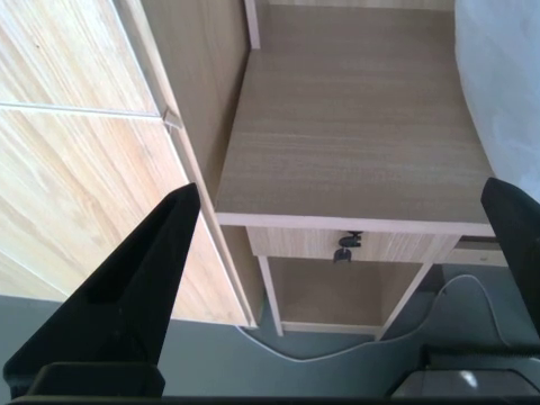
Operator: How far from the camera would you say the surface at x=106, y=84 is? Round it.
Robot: 0.36 metres
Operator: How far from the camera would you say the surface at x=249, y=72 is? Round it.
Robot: 0.59 metres
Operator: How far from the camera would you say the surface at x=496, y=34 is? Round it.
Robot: 0.39 metres
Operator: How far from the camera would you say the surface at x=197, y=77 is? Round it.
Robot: 0.44 metres
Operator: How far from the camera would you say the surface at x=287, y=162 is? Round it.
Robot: 0.49 metres
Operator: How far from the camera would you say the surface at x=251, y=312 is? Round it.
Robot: 0.93 metres
